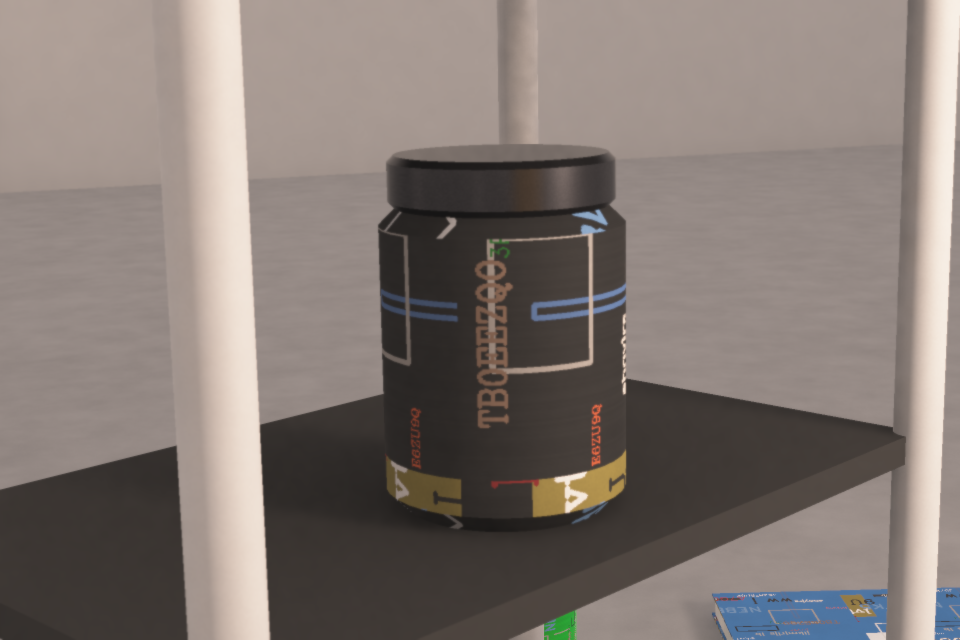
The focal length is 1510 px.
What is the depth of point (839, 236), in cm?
228.3
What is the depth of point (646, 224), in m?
2.462
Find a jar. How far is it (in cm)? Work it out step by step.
Position in the image: (503, 335)
Edge pixels: (382, 337), (625, 337)
Span in the image = 625 - 382 = 243 px
Actual span: about 6.8 cm
Depth = focal length * actual span / span in the image = 1510 * 6.8 / 243 = 42.3 cm
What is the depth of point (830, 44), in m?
3.839
